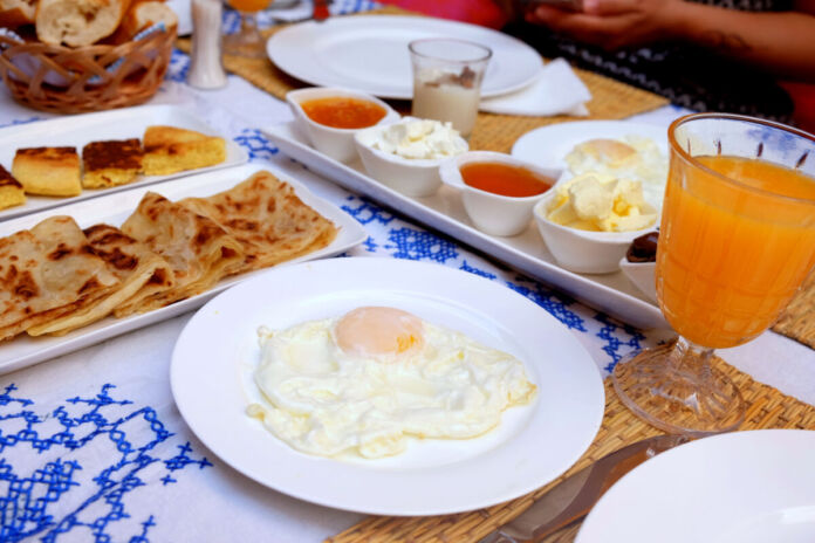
| the stemmed glass goblet seen at column 721, row 263 vs the white ceramic plate seen at column 426, row 461 bigger | the white ceramic plate |
| physical length of the fried egg seen at column 381, row 384 | 14 centimeters |
| the rectangular white serving platter seen at column 464, row 231/the fried egg seen at column 381, row 384 farther from lens | the rectangular white serving platter |
| the stemmed glass goblet seen at column 721, row 263 - width | 8 centimeters |
